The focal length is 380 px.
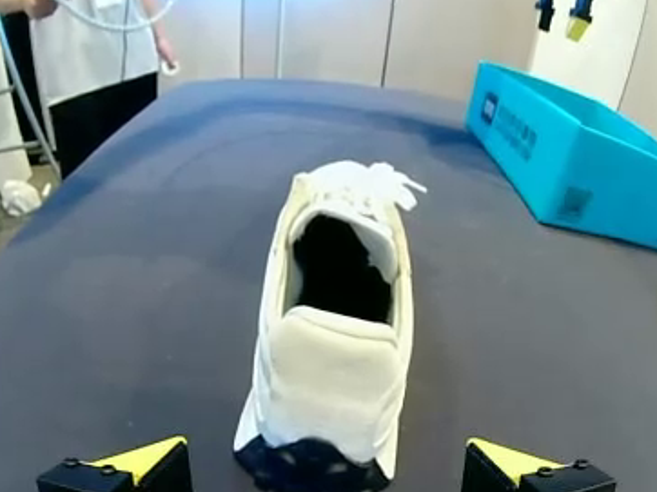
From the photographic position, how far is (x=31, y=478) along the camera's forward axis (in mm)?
152

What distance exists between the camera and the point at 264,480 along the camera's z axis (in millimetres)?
180

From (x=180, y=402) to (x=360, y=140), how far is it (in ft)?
1.52

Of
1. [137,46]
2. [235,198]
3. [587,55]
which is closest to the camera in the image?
[235,198]

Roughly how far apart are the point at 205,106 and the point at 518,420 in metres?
0.72

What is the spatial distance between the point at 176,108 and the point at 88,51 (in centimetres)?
46.7

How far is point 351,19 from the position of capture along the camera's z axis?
65.06 inches

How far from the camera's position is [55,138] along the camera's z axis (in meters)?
0.88

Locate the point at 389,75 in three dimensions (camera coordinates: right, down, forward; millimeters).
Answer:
(306, -889, 1821)

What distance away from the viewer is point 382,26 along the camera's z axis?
5.505 ft

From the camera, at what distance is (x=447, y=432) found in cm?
21.1

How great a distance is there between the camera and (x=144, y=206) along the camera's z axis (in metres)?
0.40

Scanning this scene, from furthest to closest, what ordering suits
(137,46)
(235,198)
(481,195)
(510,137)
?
1. (137,46)
2. (510,137)
3. (481,195)
4. (235,198)

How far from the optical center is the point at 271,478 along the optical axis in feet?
0.58

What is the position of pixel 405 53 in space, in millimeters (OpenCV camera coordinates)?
(374, -970, 1710)

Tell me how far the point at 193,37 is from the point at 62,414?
1907 millimetres

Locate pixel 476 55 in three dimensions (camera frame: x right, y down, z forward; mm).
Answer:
(668, -906, 1523)

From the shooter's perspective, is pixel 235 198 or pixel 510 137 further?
pixel 510 137

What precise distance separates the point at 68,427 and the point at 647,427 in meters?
0.44

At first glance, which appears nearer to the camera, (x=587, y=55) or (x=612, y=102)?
(x=587, y=55)

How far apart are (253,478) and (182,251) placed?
218 mm

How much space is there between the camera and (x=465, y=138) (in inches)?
25.39

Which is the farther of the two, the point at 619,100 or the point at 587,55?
the point at 619,100
